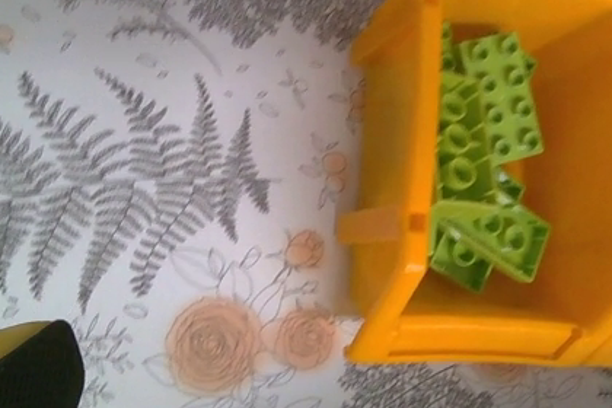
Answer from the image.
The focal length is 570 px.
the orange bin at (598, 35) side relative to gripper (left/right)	right
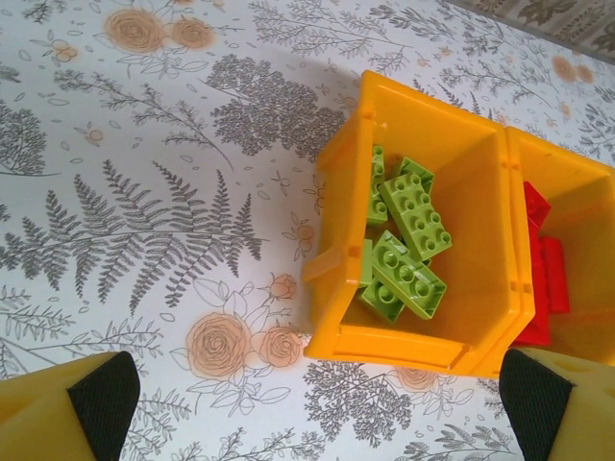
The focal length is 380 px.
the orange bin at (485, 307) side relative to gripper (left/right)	right
